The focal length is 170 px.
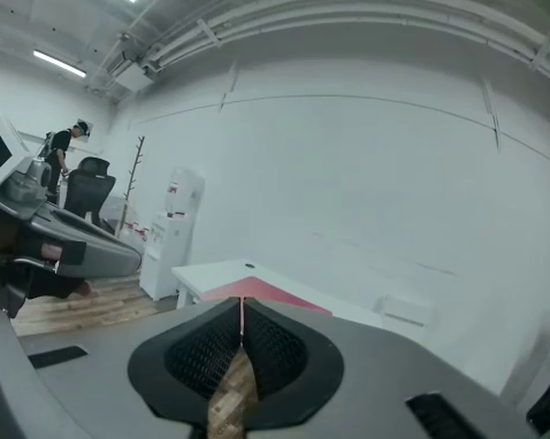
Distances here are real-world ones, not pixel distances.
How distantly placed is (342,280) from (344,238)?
27.8cm

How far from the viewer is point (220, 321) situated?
0.086m

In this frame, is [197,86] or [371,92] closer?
[371,92]

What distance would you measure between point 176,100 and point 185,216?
6.074 ft

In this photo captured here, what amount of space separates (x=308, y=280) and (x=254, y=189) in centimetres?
80.4

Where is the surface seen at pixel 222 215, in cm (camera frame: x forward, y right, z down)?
(146.3, -45.5, -3.3)

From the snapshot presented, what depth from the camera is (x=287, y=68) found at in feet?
4.508

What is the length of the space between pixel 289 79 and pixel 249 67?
0.620 meters

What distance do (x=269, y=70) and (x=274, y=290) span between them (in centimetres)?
196.9

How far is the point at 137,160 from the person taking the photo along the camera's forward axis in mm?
1869

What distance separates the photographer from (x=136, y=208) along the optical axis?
2004mm

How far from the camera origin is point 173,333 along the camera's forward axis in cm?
5.9

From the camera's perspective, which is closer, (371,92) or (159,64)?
(371,92)

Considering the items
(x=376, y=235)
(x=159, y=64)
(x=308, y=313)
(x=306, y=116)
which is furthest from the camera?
(x=159, y=64)

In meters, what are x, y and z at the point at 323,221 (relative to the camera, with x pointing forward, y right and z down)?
(1.176, 0.332, 0.013)

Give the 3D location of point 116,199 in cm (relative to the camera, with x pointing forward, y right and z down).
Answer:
(184.0, -221.9, -26.5)

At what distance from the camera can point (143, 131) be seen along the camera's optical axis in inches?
86.87

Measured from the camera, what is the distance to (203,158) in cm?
161.5

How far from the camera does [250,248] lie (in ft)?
4.405

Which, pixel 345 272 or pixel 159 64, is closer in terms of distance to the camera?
pixel 345 272

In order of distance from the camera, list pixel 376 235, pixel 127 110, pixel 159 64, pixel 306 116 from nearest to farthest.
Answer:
pixel 376 235 < pixel 306 116 < pixel 159 64 < pixel 127 110

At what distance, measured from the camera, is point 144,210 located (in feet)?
6.298

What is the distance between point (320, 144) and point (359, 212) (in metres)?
0.561
